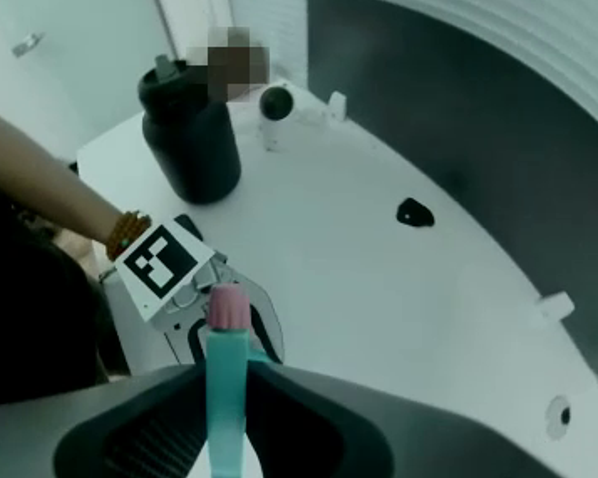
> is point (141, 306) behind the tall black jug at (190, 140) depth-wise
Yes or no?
no
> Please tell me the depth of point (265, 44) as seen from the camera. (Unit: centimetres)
60.5cm
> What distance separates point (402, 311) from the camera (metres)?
0.349m
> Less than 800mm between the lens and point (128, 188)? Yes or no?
yes
